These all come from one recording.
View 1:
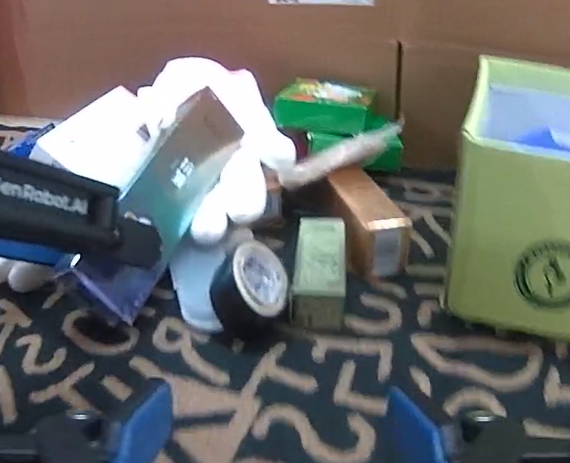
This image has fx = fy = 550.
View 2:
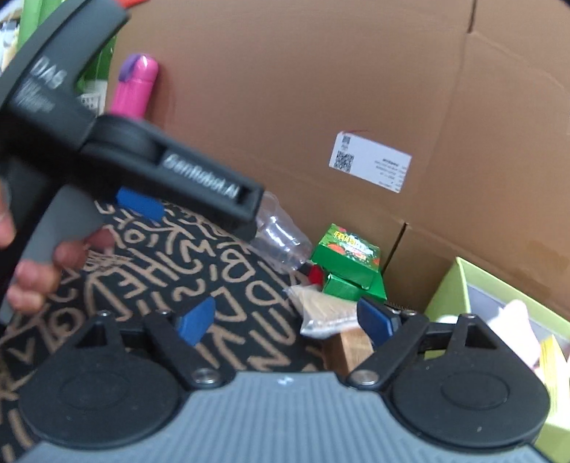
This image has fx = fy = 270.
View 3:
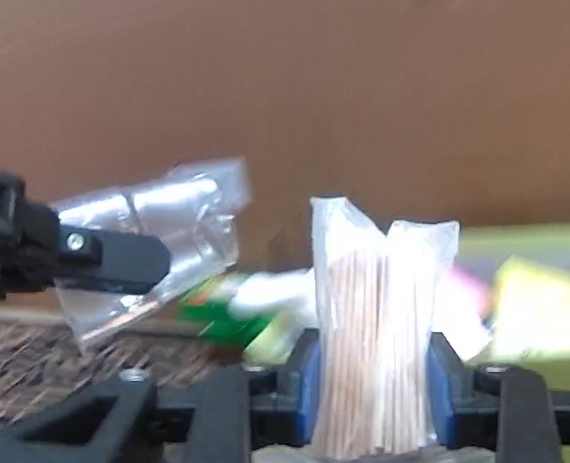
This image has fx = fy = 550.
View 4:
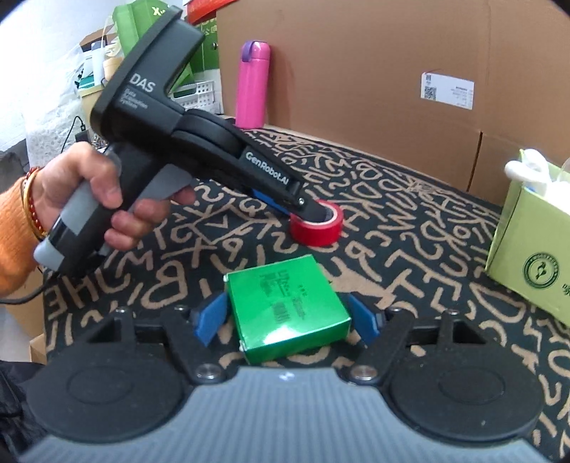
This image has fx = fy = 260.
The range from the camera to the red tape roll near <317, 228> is 0.211 m.
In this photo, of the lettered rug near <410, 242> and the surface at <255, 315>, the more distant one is the lettered rug near <410, 242>.
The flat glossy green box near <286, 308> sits 0.130 m from the camera.
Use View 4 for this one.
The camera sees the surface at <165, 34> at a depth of 0.109 m.
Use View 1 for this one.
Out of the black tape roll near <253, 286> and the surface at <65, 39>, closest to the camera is the black tape roll near <253, 286>.
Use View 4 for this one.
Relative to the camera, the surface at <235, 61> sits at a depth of 0.577 m.
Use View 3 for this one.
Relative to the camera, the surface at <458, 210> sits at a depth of 0.415 m.
